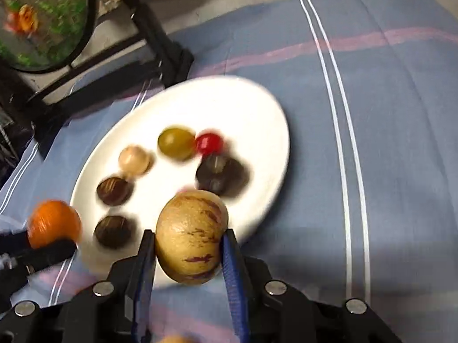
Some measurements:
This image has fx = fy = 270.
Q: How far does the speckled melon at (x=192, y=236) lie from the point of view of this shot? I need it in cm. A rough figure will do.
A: Along the camera's viewing axis, the speckled melon at (x=192, y=236) is 11 centimeters out.
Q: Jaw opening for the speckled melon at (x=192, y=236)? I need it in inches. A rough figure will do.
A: The real width of the speckled melon at (x=192, y=236) is roughly 1 inch.
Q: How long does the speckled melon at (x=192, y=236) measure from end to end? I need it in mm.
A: The estimate for the length of the speckled melon at (x=192, y=236) is 44 millimeters.
